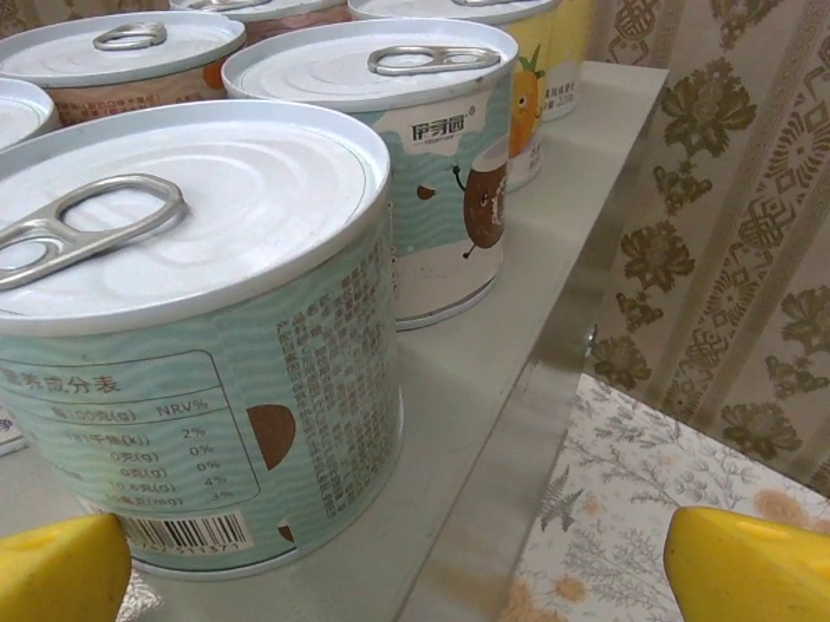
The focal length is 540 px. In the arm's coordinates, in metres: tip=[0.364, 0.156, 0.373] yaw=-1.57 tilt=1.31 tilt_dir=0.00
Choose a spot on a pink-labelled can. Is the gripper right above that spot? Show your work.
Pink-labelled can: pixel (104, 65)
Where the gripper would land: (398, 566)
Gap right in the picture ≈ -0.076 m
Gap up in the picture ≈ 0.110 m
Picture right, in the arm's axes = (cos(yaw), sin(yaw)) = (cos(-1.57), sin(-1.57)) = (0.001, -1.000)
Picture up, in the arm's axes = (-sin(yaw), cos(yaw)) = (1.000, 0.001)
Move = gap right × picture right + gap up × picture up = -0.076 × (0.001, -1.000) + 0.110 × (1.000, 0.001) = (0.110, 0.076) m
New position = tip + move = (0.364, 0.156) + (0.110, 0.076) = (0.474, 0.232) m
Length of the move = √(0.110² + 0.076²) = 0.134 m
Lined up (within 0.02 m)? 0.134 ≥ 0.02, so no
